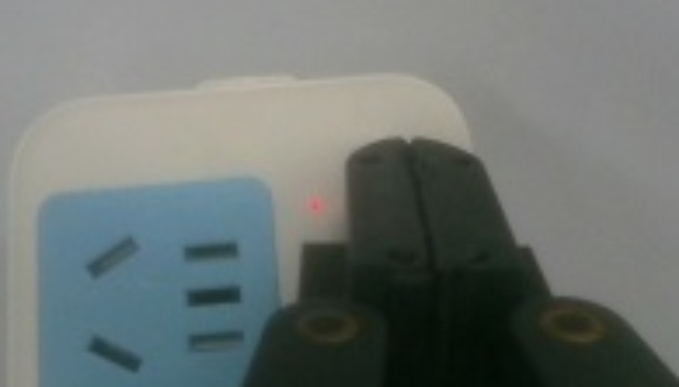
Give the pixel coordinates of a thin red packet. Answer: no thin red packet in this image
Give a pixel on the power strip, and its distance along the optical axis in meters. Answer: (179, 242), 0.11m
